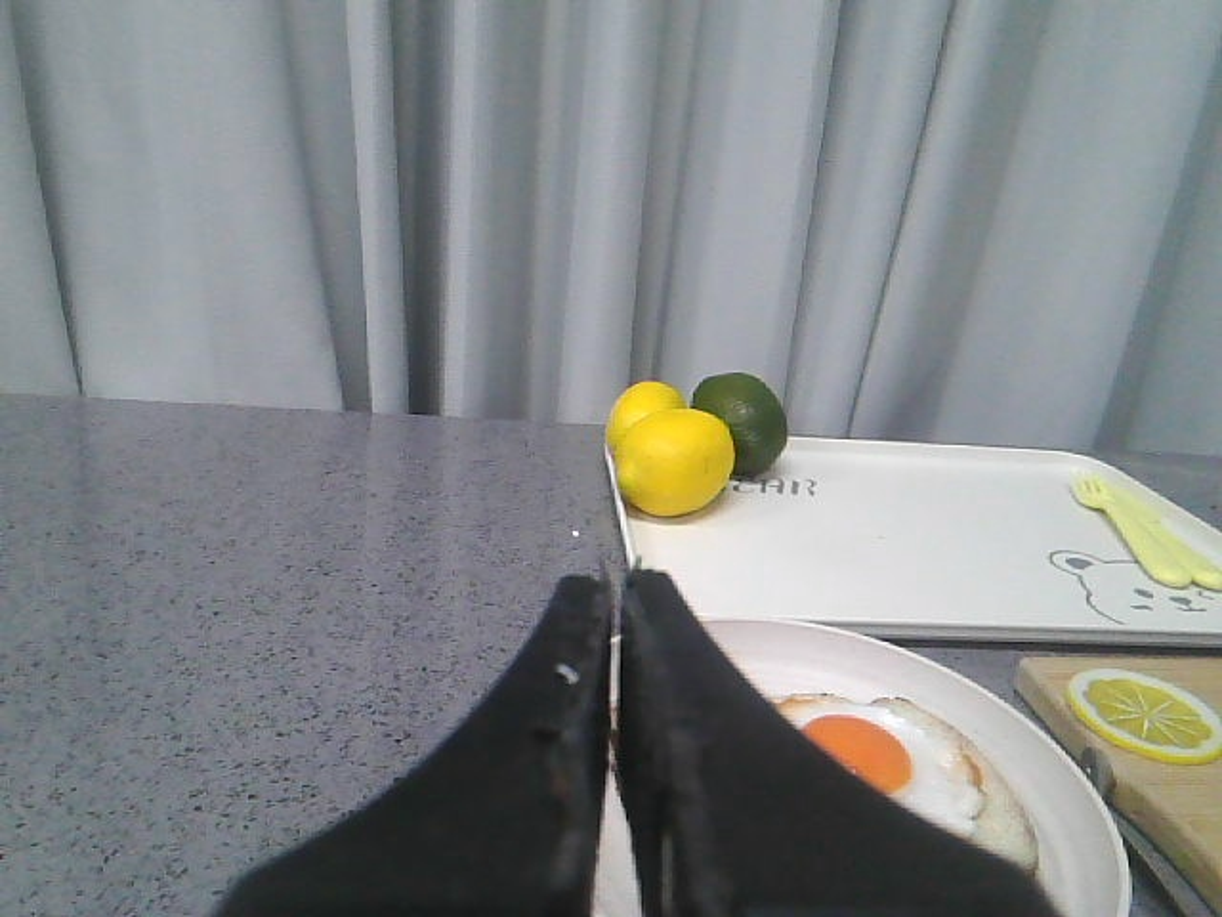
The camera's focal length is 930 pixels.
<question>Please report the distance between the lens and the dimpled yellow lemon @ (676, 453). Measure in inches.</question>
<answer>22in</answer>
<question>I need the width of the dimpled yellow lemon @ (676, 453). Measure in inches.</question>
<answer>3in</answer>
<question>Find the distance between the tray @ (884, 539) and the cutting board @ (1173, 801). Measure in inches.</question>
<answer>9in</answer>
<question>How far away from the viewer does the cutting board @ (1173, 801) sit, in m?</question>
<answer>0.34m</answer>
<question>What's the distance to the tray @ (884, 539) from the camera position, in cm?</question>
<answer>57cm</answer>
